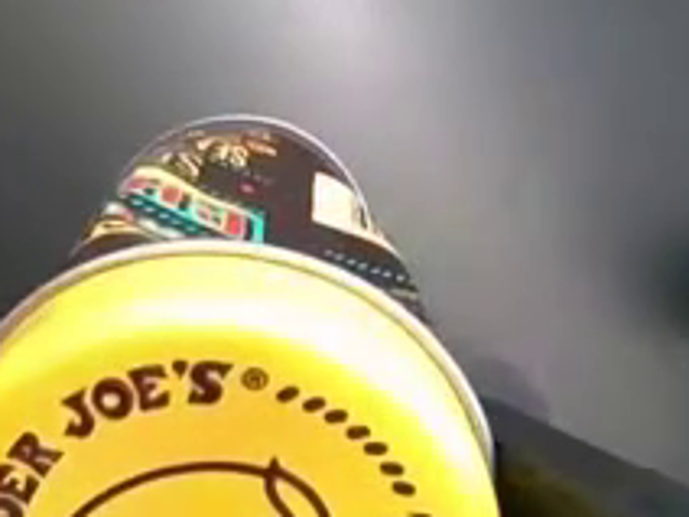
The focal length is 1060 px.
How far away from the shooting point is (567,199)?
350mm

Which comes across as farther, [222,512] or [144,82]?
[144,82]

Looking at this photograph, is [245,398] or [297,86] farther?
[297,86]

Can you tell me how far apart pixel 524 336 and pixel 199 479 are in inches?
10.97

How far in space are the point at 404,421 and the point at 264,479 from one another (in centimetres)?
1.1

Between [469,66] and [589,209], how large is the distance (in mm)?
58

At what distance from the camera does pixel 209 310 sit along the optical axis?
7.5 cm

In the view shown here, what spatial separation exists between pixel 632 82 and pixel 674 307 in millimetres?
71

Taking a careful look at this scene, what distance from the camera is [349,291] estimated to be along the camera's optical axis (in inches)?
3.24

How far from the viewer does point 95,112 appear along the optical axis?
12.48 inches

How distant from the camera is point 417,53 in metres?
0.34

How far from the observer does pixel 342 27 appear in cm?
33.3

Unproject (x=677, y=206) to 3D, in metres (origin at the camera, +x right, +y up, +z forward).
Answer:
(0.099, 0.016, 0.357)

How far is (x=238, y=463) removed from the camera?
0.08m

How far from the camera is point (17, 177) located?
0.31 m

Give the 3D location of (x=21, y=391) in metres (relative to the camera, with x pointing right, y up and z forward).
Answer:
(-0.023, -0.010, 0.074)

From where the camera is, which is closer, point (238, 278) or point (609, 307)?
point (238, 278)
